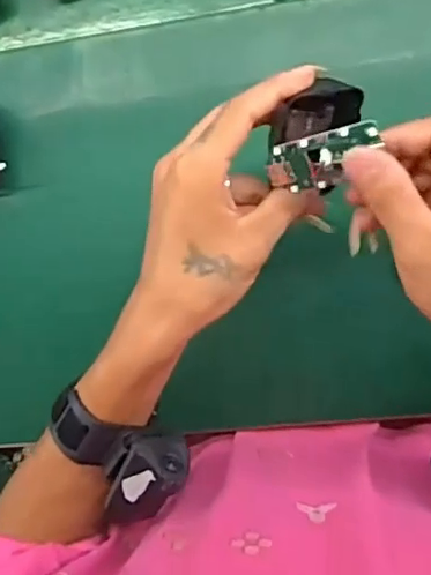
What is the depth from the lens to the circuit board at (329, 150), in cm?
34.6
